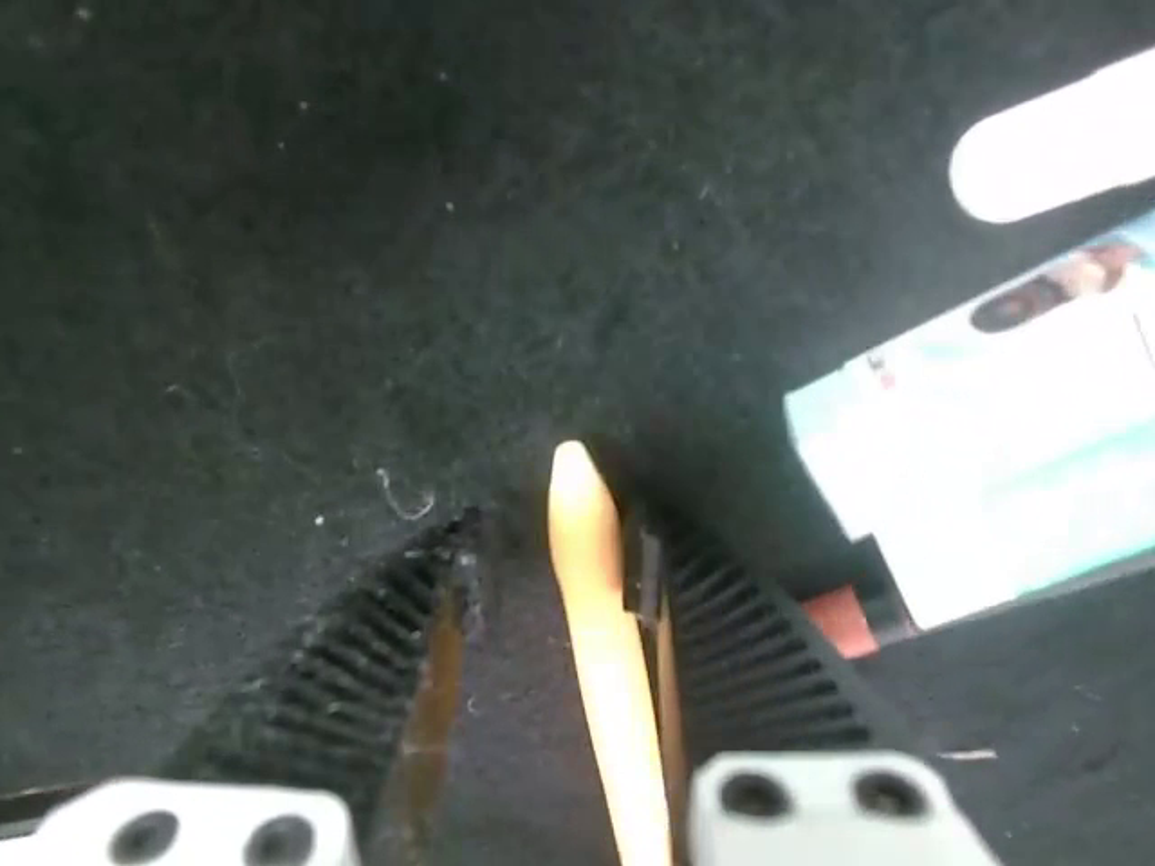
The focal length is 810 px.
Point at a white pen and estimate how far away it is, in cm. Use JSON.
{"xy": [1065, 147], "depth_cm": 9.5}
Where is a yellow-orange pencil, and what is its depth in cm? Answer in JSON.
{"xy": [596, 632], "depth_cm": 12.8}
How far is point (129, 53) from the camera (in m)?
0.097
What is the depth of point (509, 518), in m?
0.128
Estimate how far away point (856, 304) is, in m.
0.106
